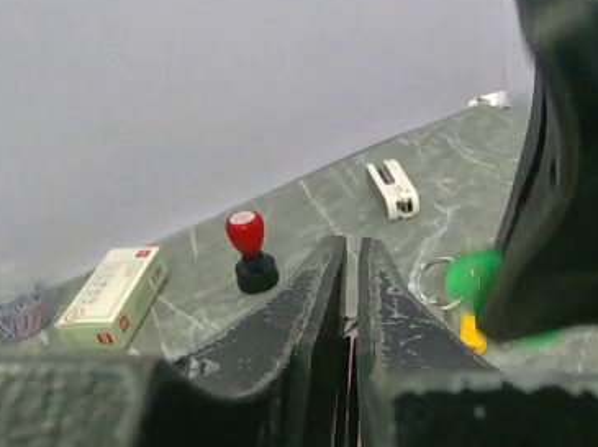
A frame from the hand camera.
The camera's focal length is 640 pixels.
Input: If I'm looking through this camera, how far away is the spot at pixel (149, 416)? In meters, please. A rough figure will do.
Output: 0.04
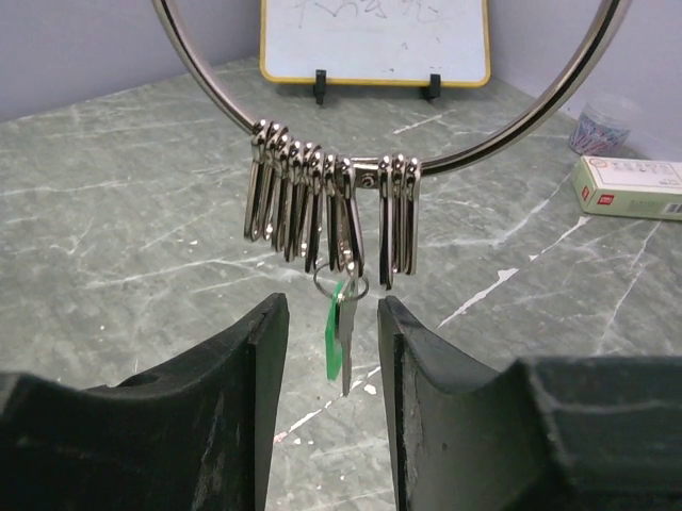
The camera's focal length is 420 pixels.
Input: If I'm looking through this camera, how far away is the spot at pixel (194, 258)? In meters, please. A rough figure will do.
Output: 0.37
